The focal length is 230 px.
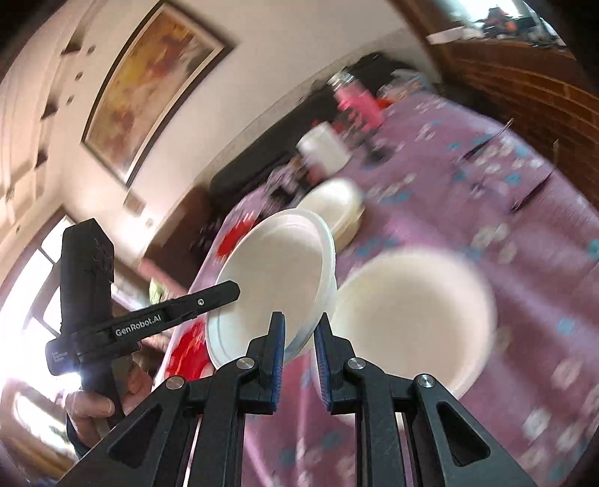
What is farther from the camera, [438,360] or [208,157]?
[208,157]

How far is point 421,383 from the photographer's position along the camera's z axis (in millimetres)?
64

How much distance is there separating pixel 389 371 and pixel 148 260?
160.6cm

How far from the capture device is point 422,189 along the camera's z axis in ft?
0.991

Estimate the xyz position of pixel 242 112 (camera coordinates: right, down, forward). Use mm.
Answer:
(-431, -1179, 1557)

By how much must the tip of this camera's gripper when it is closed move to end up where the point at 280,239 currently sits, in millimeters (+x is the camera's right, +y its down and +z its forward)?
(-14, -52, 62)

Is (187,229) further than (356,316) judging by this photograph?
Yes

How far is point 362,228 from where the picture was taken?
343 mm

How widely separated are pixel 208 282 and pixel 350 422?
554mm

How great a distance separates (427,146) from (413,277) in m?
0.302

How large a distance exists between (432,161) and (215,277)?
23.16 inches

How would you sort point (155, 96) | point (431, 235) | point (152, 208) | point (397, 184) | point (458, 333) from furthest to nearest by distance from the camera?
1. point (152, 208)
2. point (155, 96)
3. point (397, 184)
4. point (431, 235)
5. point (458, 333)

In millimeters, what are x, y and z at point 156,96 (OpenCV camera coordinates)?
(-1231, -1425, 1364)

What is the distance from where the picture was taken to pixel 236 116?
5.169 feet

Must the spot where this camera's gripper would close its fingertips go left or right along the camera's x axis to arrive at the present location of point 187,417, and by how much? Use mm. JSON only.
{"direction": "left", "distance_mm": 40}

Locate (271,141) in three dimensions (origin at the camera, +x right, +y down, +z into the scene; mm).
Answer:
(-179, -869, 1549)

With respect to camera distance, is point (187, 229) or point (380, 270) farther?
point (187, 229)

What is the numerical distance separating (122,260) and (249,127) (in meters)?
2.872

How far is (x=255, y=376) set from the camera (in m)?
0.078

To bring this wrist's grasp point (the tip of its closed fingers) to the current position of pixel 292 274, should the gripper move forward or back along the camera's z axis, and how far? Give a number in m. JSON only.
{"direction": "forward", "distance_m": 0.048}

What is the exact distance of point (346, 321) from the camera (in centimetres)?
21.8

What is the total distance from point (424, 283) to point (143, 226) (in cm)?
311.7

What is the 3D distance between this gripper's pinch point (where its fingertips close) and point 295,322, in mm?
27

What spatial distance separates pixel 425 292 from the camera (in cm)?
19.4

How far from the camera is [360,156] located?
0.503 meters

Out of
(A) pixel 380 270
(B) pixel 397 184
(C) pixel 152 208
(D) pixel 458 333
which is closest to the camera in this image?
(D) pixel 458 333

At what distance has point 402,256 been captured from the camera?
20.1cm
